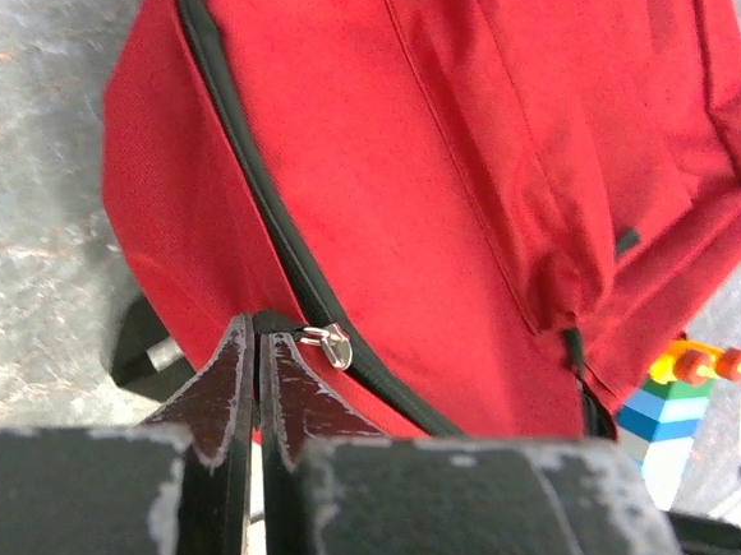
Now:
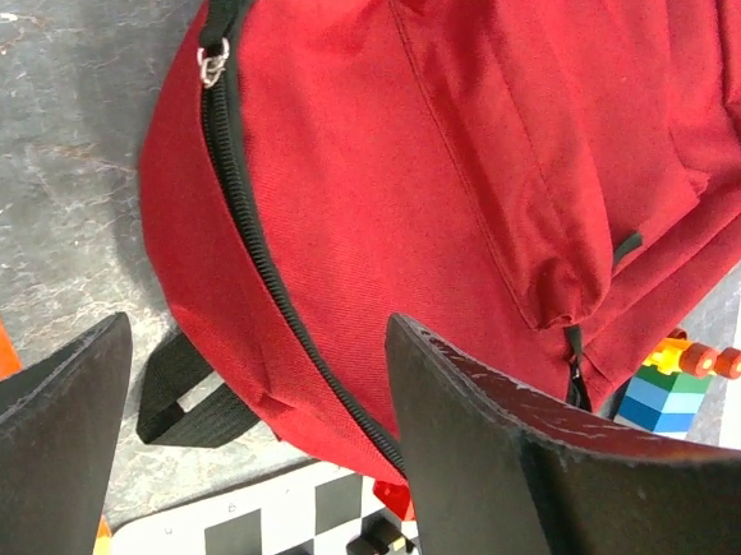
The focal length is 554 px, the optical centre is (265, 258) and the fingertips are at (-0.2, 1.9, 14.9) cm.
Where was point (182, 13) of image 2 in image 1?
[84, 94]
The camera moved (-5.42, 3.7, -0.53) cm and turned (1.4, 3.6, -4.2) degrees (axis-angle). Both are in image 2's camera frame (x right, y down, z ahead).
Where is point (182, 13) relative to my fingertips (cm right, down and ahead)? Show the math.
Same point in image 1: (84, 94)
Lens distortion: small
Without the rotation = (84, 94) rotated by (-1.4, -3.6, 4.2) degrees = (58, 91)
Parallax in x = 58 − 182 = -124 px
Pixels from centre = 58 − 265 = -207 px
Depth = (focal length × move right − pixels from centre × move ahead) ÷ parallax = (554 × (-5.42) − (-207) × (-0.53)) ÷ (-124) = (-3002.68 − 109.71) ÷ (-124) = -3112.39 ÷ (-124) = 25.1 cm
Right of the camera = (x − centre x) × depth ÷ focal length = (182 − 265) × 25.1 ÷ 554 = -3.8 cm
Down from the camera = (y − centre y) × depth ÷ focal length = (13 − 258) × 25.1 ÷ 554 = -11.1 cm
From the fingertips = (right, down, depth) − fingertips = (-3.8, -11.1, 25.1) − (-0.2, 1.9, 14.9) = (-3.6, -13.0, 10.2) cm
Would the fingertips close on that exact spot? no
